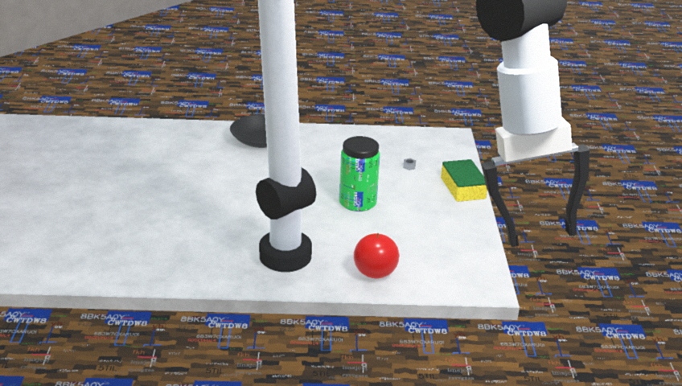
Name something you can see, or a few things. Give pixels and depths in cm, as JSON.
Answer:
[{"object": "sponge", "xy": [464, 180], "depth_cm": 186.2}]

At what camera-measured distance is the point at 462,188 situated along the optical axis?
6.073ft

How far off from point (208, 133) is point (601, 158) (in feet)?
7.00

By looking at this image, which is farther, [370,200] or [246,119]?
[246,119]

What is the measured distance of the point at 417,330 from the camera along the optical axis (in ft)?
9.12

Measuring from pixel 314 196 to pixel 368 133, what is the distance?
53.0 centimetres

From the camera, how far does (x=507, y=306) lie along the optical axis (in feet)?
5.19

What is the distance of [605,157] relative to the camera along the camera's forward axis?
12.333 feet

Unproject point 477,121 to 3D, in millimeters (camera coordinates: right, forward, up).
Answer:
(577, 3998, 304)

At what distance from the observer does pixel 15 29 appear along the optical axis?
14.446 ft

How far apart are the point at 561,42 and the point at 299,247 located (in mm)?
3496

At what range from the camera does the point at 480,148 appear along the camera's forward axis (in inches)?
149.04

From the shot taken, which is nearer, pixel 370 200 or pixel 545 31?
pixel 545 31

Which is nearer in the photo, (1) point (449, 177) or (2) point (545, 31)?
(2) point (545, 31)

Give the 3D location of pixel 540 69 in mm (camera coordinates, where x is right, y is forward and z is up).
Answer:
(228, 1079, 141)

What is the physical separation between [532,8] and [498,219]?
232.8 cm

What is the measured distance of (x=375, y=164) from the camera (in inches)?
69.91

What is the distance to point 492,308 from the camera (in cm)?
158.3
